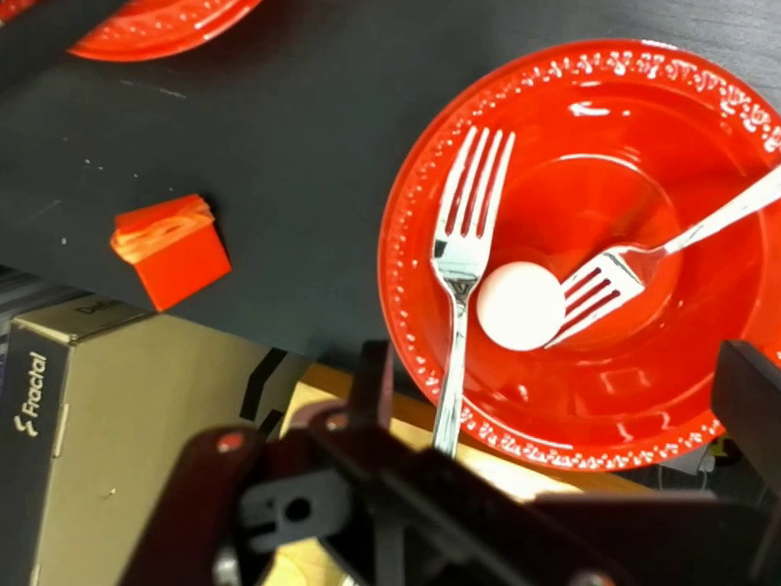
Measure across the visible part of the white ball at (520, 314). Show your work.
Real size ≈ 4.1 cm
Edges: (520, 261), (520, 351)
Size in pixels = 351 - 261 = 90 px
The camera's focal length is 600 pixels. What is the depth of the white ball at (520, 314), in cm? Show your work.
Depth = focal length × real size / size in pixels = 600 × 4.1 / 90 = 27.3 cm
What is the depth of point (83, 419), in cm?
43.4
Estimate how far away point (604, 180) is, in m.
0.269
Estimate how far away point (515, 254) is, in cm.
28.1
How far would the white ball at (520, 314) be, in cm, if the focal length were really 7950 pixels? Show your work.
Depth = focal length × real size / size in pixels = 7950 × 4.1 / 90 = 362.2 cm
